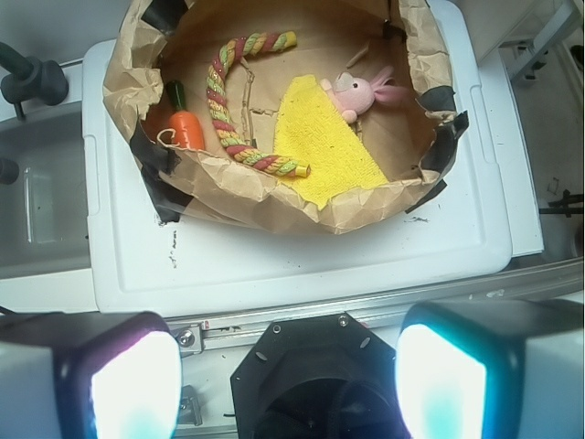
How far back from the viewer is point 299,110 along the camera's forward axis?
261mm

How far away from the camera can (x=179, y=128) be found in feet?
0.85

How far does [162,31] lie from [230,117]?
0.09 metres

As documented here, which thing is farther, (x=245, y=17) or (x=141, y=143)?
(x=245, y=17)

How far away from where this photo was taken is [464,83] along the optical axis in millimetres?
283

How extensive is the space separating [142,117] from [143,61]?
0.05 m

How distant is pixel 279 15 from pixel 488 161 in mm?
243

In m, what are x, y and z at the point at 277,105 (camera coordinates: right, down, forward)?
(0.000, -0.112, 0.284)

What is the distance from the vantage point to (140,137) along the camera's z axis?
0.18 m

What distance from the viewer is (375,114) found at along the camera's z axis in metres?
0.28

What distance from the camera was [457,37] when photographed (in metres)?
0.28

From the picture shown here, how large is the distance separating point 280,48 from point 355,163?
0.457 ft

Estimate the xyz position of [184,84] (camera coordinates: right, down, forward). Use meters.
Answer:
(-0.090, -0.134, 0.285)

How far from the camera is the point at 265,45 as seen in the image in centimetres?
27.8

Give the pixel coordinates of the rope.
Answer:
(224, 101)

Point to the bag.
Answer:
(273, 196)

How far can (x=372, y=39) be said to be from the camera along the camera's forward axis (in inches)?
11.08

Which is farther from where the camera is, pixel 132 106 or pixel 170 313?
pixel 170 313
